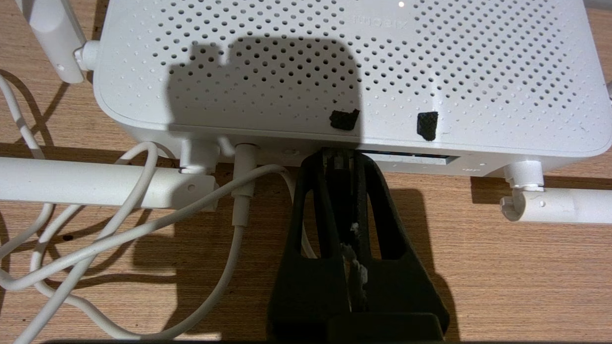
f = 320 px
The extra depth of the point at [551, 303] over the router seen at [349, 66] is 26 mm.
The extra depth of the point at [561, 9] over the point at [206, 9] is 22 mm.
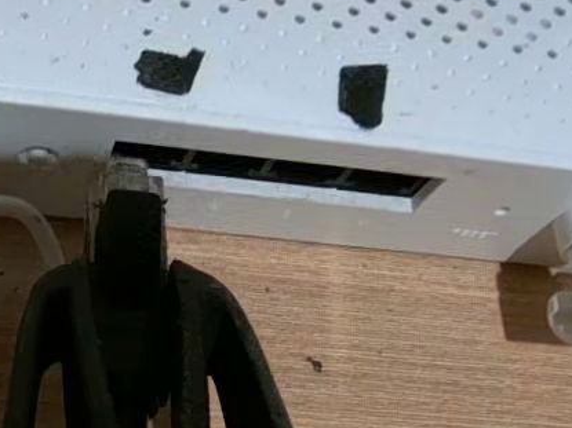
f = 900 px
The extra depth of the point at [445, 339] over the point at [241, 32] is 30 mm.
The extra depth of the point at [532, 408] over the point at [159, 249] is 60 mm.
